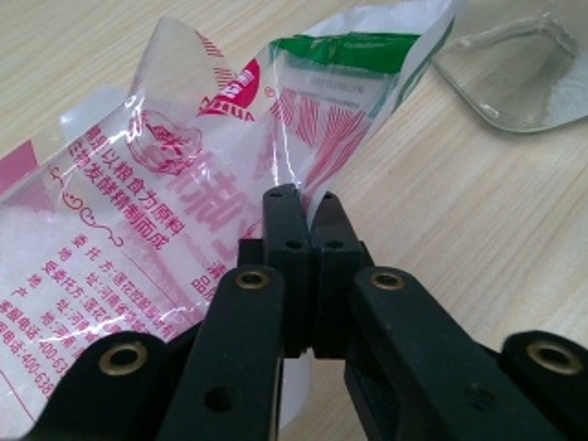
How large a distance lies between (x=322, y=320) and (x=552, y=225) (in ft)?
0.36

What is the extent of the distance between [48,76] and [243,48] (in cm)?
11.6

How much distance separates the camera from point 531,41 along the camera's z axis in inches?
7.97

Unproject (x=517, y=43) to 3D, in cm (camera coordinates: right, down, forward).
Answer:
(11.0, -8.8, 20.3)

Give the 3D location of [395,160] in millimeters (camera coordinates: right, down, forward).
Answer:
(42, -25, 169)

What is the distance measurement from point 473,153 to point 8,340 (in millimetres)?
173

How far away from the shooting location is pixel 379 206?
0.16m

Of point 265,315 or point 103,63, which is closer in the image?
point 265,315

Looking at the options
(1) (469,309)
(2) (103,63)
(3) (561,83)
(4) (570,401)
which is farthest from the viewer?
(2) (103,63)

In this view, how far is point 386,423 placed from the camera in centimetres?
6.7

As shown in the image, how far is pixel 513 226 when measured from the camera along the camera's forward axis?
0.486 ft

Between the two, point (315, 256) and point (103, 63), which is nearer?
point (315, 256)

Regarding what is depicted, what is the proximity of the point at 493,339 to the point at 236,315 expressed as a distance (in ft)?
0.32

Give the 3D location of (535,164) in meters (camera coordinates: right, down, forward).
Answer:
(0.095, -0.022, 0.162)

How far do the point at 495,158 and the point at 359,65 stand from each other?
0.09 metres

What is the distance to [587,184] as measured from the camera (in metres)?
0.16

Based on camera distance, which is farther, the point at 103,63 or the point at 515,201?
the point at 103,63

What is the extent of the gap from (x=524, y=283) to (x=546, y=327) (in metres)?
0.01

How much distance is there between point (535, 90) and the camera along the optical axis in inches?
7.17

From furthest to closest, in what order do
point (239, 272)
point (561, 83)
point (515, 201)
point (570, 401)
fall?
point (561, 83)
point (515, 201)
point (239, 272)
point (570, 401)

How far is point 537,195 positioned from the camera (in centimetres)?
15.5

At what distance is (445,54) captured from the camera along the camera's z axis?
202 millimetres

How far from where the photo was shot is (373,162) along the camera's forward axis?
0.555ft
